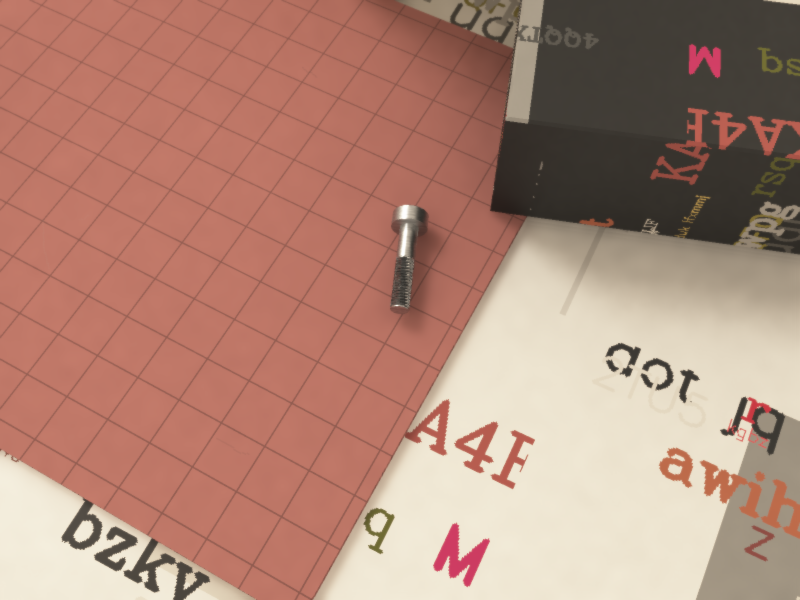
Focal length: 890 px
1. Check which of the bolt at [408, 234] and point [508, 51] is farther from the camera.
point [508, 51]
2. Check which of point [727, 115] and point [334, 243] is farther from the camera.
point [334, 243]
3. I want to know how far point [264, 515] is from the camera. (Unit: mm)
243
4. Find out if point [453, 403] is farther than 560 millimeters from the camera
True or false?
false
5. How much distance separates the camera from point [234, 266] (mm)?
277
